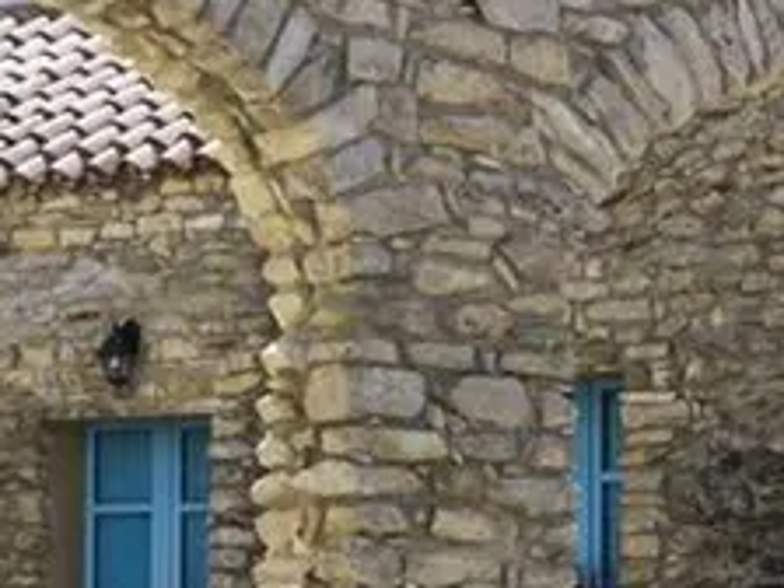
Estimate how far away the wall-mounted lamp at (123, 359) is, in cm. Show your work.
Opposite edges: (131, 317), (114, 390)
Physical size ≈ 38.4 cm
Size in pixels = √((131 - 114)² + (390 - 317)²) = 75 px
Focal length ≈ 2730 px
Depth = focal length × physical size / size in pixels = 2730 × 38.4 / 75 = 1397.8 cm
